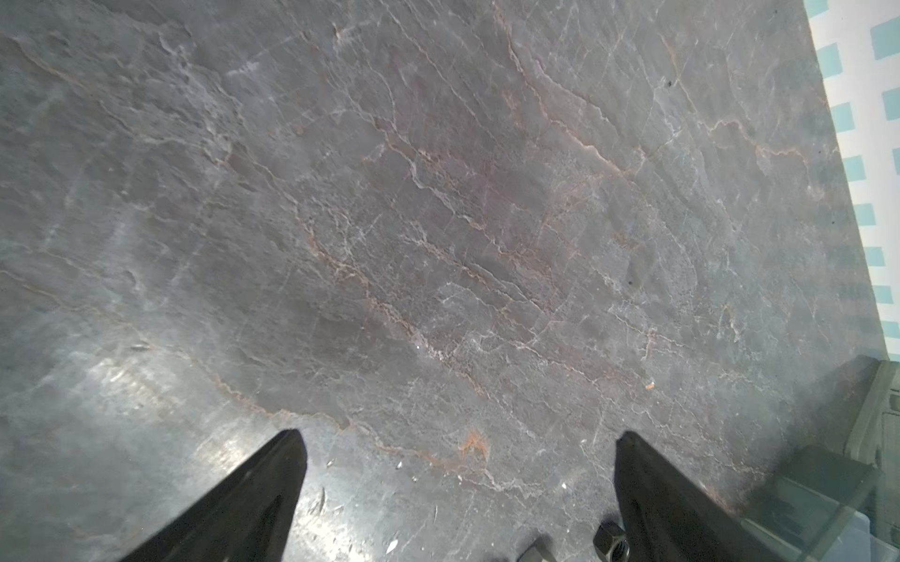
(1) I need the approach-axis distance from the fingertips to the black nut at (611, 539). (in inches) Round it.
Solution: 2
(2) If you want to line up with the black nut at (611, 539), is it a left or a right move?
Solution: right
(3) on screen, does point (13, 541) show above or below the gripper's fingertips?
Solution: below
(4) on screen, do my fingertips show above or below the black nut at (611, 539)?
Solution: above
